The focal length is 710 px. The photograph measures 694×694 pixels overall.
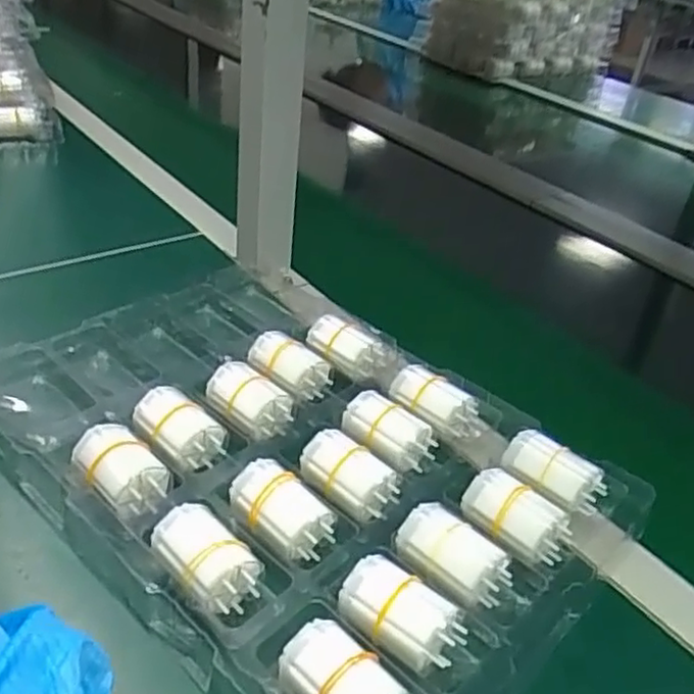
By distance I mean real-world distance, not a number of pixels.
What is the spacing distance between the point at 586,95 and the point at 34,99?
1.419 metres

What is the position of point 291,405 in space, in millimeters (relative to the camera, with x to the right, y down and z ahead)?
(-39, 41, 503)

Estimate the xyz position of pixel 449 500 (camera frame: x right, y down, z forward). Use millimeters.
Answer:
(65, 98, 454)

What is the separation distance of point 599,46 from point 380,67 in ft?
2.206

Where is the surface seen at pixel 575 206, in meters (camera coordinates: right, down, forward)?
(0.304, -0.187, 0.949)

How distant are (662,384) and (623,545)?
119.9 cm

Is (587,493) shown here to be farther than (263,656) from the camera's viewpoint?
Yes

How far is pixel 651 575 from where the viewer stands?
45.3cm

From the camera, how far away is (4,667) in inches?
10.68

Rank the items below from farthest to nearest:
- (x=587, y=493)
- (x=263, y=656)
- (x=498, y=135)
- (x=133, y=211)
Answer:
(x=498, y=135), (x=133, y=211), (x=587, y=493), (x=263, y=656)

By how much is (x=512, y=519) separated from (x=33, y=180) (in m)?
0.803

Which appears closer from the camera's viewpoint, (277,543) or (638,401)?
(277,543)

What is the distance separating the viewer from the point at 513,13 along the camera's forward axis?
1.550 metres

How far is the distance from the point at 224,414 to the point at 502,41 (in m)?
1.404

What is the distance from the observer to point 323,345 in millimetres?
579

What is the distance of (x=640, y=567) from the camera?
456 mm

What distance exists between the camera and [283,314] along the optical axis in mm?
640

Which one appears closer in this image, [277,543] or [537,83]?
[277,543]

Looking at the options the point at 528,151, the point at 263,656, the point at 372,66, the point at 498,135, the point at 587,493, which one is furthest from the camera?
the point at 372,66

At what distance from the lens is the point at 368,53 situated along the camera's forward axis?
2.161 m

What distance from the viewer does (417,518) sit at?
0.421 meters

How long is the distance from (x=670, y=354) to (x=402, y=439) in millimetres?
1223

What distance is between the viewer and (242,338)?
60.4 cm
